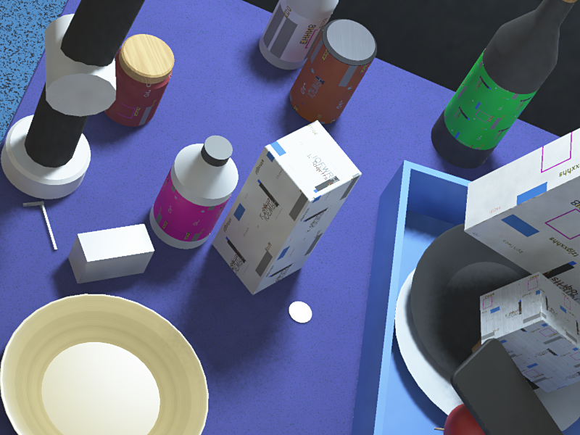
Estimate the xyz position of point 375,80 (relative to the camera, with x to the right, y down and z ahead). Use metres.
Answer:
(0.103, -0.165, 2.050)

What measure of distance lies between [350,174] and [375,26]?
574 millimetres

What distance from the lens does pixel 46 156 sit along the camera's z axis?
5.789ft

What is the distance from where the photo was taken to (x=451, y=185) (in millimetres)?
1907

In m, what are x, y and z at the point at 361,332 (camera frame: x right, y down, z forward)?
(0.078, 0.125, 1.840)

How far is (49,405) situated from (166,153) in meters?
0.353

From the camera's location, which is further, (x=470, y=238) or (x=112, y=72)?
(x=470, y=238)

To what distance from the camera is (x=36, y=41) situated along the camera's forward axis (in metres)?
2.954

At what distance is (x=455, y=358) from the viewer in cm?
184.4

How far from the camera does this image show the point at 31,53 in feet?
9.634

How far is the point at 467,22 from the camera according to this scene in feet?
7.210

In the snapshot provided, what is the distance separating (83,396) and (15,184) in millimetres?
253

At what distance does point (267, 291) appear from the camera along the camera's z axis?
1.829m

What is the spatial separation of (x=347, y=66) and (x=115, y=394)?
464mm

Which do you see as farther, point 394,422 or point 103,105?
point 394,422

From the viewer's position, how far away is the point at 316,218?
1.740 m
